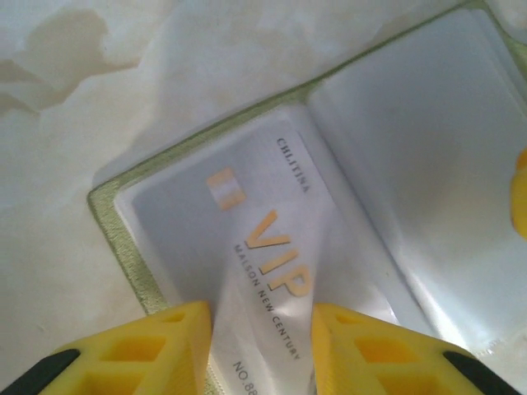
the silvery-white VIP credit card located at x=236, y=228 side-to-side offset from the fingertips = 7 mm left.
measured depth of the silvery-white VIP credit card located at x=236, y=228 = 98 mm.
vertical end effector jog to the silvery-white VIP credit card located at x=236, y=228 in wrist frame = 21 mm up.
